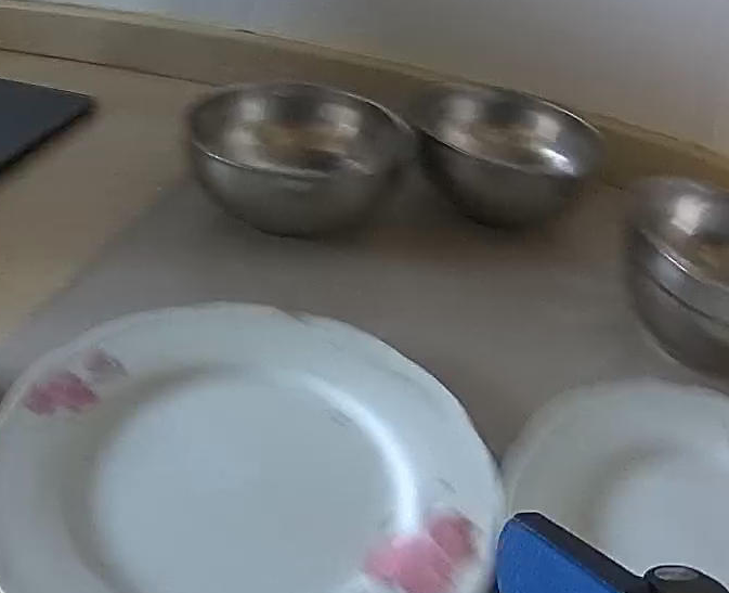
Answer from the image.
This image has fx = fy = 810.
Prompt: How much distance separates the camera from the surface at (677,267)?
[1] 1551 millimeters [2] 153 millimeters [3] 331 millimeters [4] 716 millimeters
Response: 3

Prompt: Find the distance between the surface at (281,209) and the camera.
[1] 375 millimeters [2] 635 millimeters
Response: 1

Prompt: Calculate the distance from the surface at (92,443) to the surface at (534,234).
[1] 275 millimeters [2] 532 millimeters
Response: 1

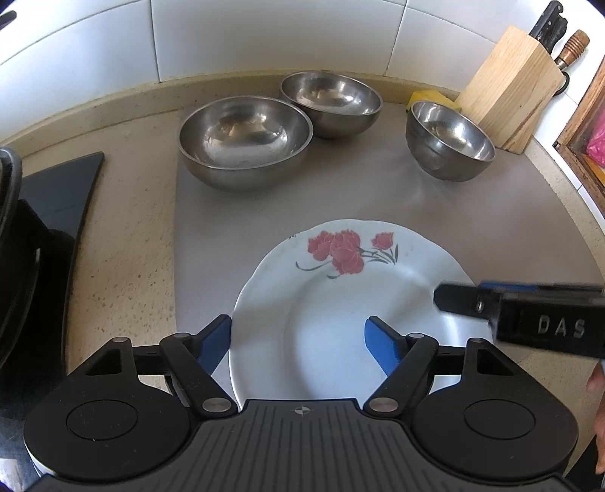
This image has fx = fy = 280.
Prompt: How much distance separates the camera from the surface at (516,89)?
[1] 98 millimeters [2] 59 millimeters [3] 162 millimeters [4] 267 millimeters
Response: 4

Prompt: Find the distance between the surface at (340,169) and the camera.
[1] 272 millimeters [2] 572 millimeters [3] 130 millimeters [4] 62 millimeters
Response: 1

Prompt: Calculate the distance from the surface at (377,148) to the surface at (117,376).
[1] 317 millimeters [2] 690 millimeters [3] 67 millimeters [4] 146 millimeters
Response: 1

